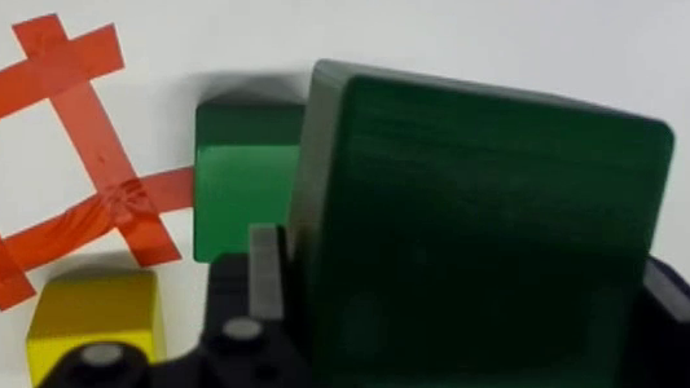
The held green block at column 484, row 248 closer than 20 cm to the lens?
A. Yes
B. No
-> A. Yes
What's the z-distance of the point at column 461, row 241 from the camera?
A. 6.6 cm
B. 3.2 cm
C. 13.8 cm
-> C. 13.8 cm
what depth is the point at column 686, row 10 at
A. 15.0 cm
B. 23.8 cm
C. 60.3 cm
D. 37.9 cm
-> D. 37.9 cm
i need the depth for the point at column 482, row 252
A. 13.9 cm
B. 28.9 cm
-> A. 13.9 cm
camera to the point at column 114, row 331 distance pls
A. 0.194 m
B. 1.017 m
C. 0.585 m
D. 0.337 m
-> D. 0.337 m
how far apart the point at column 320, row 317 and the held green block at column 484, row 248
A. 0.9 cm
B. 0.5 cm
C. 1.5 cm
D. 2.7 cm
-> D. 2.7 cm
